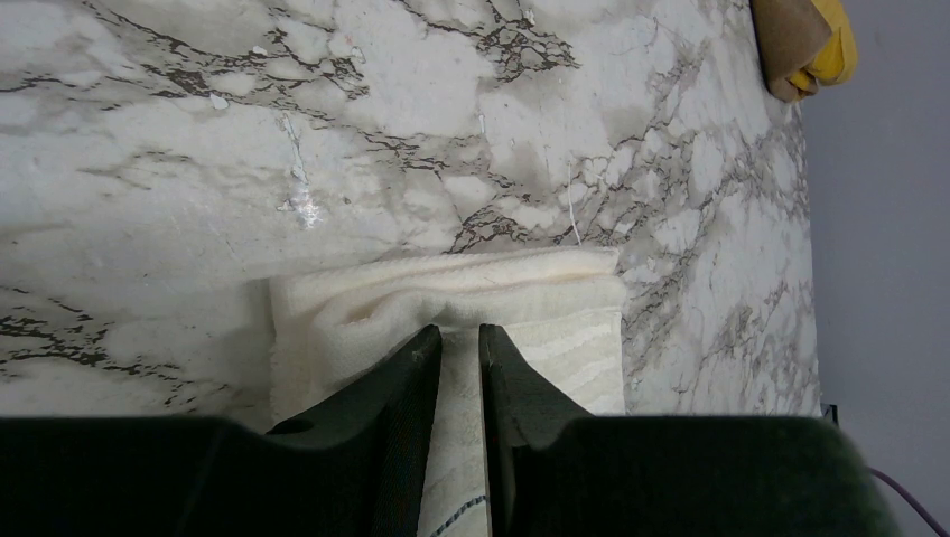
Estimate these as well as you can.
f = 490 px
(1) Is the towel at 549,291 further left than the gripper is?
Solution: No
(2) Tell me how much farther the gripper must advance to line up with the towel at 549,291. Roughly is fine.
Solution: About 3 cm
